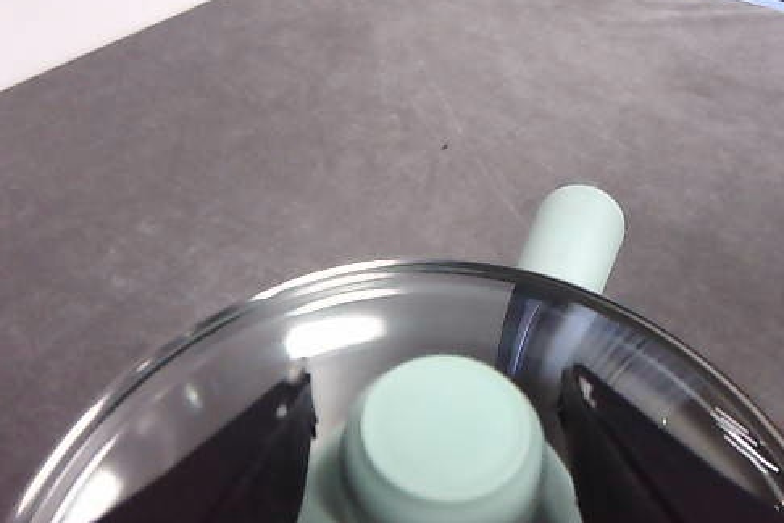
TCP to the lid seen at (x=233, y=376) along tool axis ... 3.2 centimeters
the lid seen at (x=233, y=376) in-plane TCP correction ... left by 4.8 centimeters / down by 2.3 centimeters
